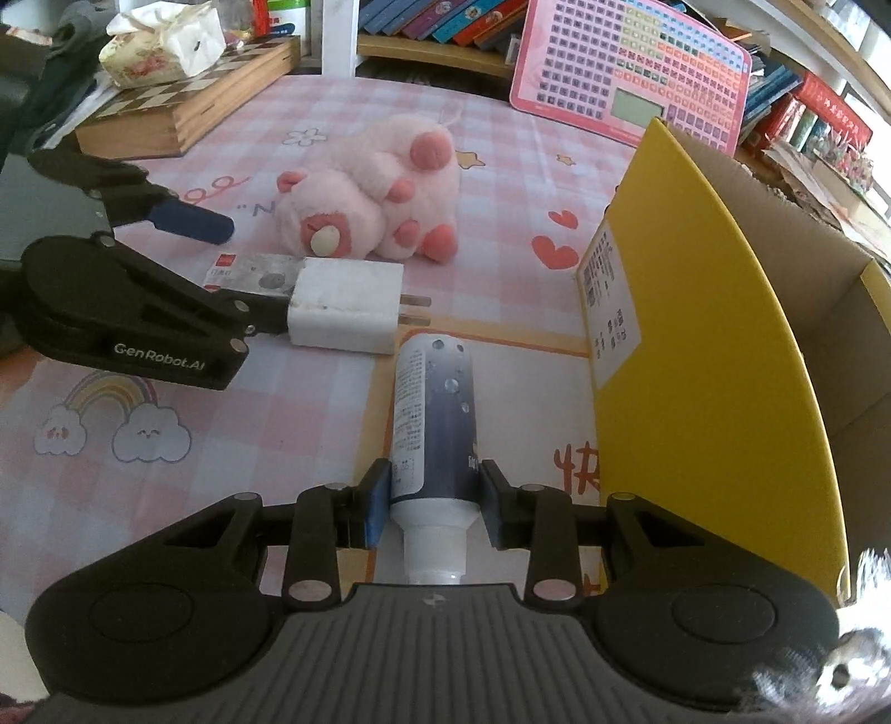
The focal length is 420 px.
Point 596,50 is 9.9 centimeters above the work surface.
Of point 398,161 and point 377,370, point 398,161 is higher.
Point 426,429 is 4.2 centimeters above the work surface.
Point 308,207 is 4.4 centimeters above the work surface.
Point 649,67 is 10.3 centimeters above the work surface.
